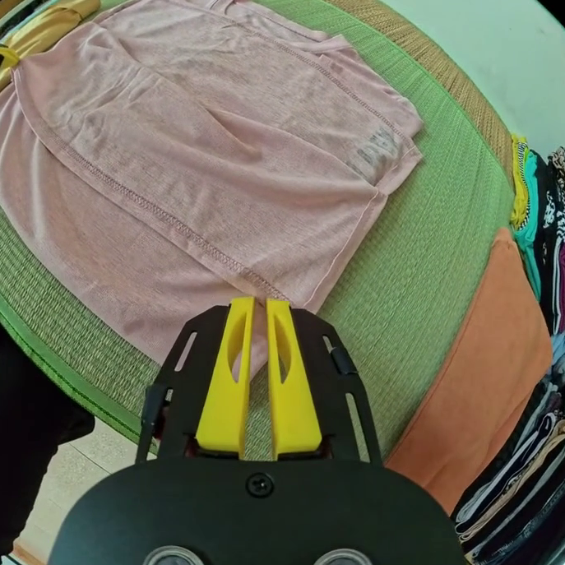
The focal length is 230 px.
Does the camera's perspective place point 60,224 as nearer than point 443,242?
Yes

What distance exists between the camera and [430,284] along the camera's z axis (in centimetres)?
32.4

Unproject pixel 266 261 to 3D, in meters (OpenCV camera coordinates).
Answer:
(-0.017, -0.022, 0.244)

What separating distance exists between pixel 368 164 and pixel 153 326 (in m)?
0.327

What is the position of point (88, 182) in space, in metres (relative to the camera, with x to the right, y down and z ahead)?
(-0.219, -0.124, 0.198)

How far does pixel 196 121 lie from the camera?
229 mm

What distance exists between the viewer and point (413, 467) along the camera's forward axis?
0.792ft

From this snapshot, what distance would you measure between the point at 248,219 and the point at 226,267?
0.191 ft

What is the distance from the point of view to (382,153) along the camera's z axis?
29.3 centimetres

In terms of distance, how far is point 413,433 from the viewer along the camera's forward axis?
26.4 centimetres

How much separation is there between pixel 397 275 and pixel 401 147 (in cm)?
20.7

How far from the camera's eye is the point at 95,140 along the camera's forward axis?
20.0 centimetres

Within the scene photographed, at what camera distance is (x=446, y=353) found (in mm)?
331

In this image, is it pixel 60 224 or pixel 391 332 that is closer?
pixel 60 224

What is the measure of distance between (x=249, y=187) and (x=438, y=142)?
402 mm

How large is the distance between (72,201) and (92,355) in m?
0.181

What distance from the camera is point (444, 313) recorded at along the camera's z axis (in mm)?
332

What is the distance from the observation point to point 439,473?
0.226 metres

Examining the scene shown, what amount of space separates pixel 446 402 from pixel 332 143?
15.56 inches

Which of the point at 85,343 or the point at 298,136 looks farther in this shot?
the point at 298,136

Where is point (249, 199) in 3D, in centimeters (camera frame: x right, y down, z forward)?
(-3.5, -9.2, 24.9)
